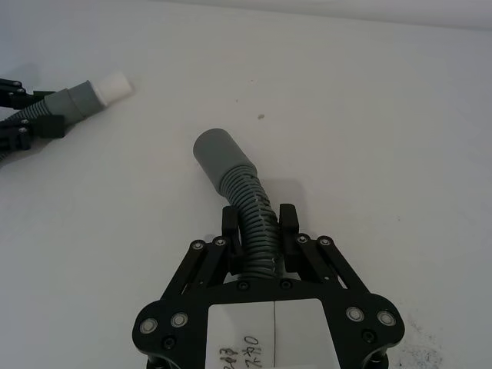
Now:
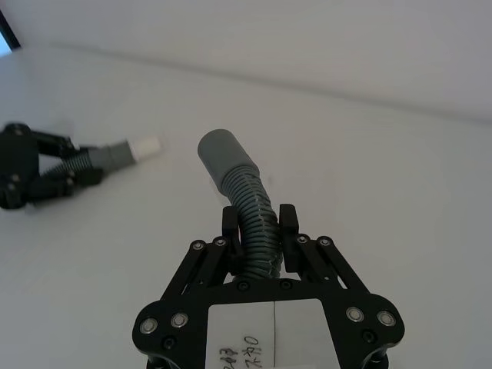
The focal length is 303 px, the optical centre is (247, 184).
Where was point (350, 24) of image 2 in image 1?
out of view
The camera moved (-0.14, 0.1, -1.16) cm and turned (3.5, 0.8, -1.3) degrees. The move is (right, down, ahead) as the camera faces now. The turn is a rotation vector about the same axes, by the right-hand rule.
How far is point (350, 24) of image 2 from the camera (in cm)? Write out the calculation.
Match in image 1: out of view, so can't triangulate
Depth ≈ 37.2 cm
